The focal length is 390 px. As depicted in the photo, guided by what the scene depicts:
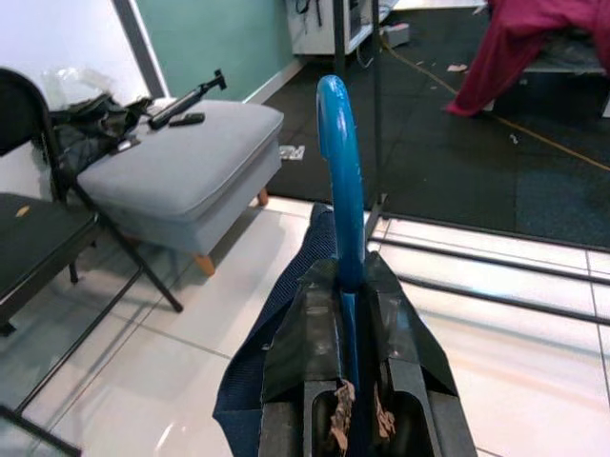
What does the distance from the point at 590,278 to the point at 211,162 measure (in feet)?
3.163

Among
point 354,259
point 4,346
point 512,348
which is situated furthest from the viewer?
point 4,346

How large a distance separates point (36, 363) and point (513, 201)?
1.450 m

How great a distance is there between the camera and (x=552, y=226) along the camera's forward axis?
3.686ft

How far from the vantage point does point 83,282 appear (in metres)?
1.206

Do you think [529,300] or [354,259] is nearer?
[354,259]

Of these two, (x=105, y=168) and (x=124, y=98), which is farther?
(x=124, y=98)

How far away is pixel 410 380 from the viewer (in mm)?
63

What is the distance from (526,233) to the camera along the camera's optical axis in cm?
111.5

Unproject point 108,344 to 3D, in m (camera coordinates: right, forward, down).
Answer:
(-0.526, 1.022, 0.322)

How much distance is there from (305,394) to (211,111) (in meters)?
1.221

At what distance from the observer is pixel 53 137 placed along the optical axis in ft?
2.581

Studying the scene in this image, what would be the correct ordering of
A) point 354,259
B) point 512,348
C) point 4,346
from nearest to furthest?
point 354,259 → point 512,348 → point 4,346

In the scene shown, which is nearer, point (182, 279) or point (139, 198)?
point (139, 198)

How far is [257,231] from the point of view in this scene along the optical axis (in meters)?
1.286

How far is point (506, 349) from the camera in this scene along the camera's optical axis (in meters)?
0.865

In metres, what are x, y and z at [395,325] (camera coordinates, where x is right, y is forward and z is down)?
(0.017, 0.072, 0.019)

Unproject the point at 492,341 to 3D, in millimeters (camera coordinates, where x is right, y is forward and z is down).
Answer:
(431, 884, 272)

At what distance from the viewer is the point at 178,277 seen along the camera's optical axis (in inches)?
46.21

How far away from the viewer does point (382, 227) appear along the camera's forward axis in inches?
48.18

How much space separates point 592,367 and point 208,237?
3.011 feet

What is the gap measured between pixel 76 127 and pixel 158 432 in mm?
782

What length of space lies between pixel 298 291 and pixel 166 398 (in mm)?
955
